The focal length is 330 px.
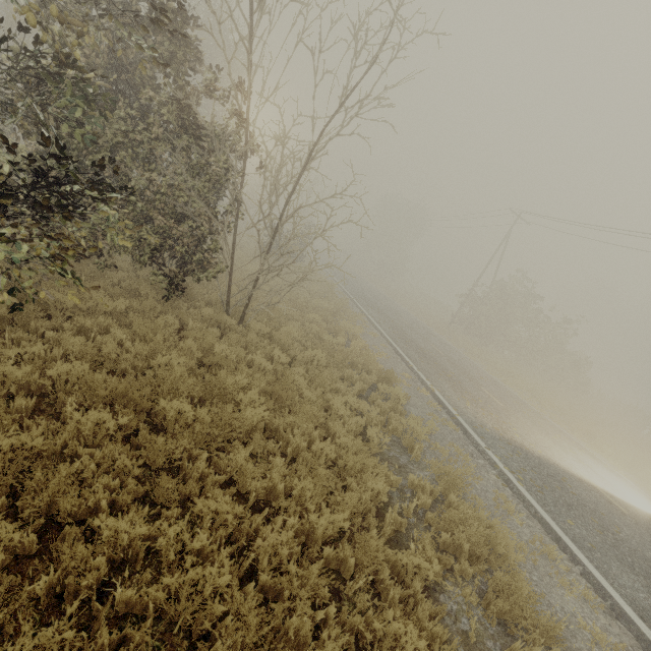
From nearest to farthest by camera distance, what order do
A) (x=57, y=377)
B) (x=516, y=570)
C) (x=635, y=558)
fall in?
(x=57, y=377) < (x=516, y=570) < (x=635, y=558)

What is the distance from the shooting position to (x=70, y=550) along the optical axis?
9.23ft

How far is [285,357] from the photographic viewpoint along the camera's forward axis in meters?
8.46

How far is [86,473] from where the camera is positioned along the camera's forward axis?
10.9 ft

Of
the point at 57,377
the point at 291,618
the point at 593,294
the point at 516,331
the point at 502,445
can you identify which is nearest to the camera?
the point at 291,618

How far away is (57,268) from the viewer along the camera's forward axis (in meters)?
4.70

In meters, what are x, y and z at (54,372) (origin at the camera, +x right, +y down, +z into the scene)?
(-3.86, 0.67, 4.63)

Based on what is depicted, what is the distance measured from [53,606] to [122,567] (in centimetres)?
55

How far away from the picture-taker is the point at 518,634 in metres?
4.21

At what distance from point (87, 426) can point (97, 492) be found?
0.79 meters

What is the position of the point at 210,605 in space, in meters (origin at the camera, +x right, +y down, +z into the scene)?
(-1.10, 2.68, 3.12)

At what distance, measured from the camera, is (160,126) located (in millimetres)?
7176

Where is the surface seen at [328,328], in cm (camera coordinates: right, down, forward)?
(11, 11, 1377)

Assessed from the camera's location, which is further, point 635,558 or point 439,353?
point 439,353

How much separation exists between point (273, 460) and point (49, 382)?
3.46m

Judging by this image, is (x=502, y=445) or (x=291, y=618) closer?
(x=291, y=618)

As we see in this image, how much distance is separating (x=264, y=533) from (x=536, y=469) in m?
8.33

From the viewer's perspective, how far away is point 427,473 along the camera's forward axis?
6801 mm

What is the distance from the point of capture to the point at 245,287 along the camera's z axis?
9.38 metres

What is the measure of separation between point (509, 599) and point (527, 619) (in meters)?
0.27

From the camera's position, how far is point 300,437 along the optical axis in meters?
6.13

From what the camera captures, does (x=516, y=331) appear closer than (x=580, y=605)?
No
